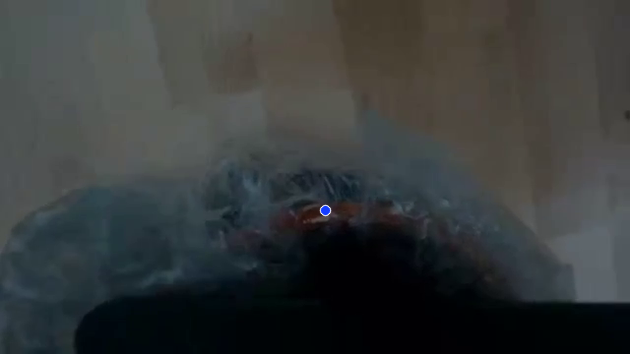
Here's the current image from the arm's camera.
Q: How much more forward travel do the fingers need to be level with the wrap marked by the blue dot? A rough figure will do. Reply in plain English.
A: The fingertips would draw even with the wrap marked by the blue dot after a forward move of 46 millimetres.
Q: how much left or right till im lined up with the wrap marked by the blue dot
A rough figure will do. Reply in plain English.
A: The lateral move that lines the hand up with the wrap marked by the blue dot is 6 millimetres left.
